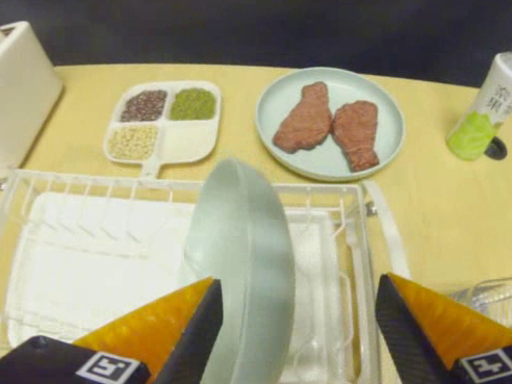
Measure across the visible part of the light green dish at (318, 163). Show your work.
Real span: about 20.8 cm
Opposite edges: (256, 124), (404, 124)
Span in pixels = 404 - 256 = 148 px
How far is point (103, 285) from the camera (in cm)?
28.4
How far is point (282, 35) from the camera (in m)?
0.590
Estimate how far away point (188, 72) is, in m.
0.555
